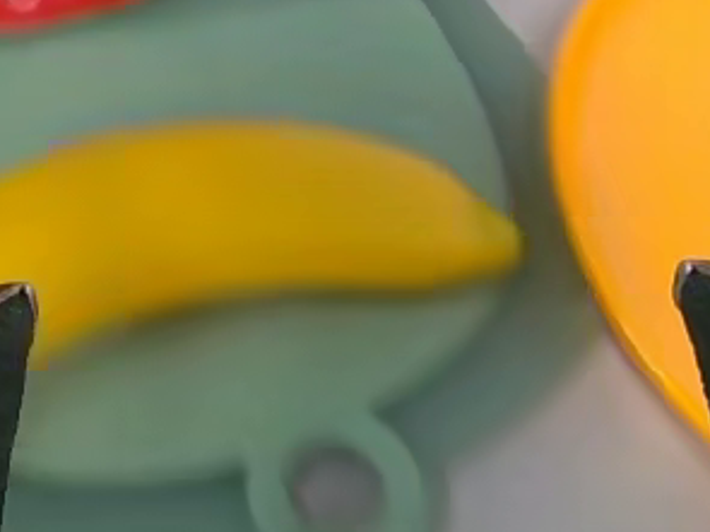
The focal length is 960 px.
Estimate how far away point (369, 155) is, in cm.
19.3
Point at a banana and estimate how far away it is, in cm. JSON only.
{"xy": [148, 220], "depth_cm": 17.1}
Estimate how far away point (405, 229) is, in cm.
18.9
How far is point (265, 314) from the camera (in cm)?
19.6
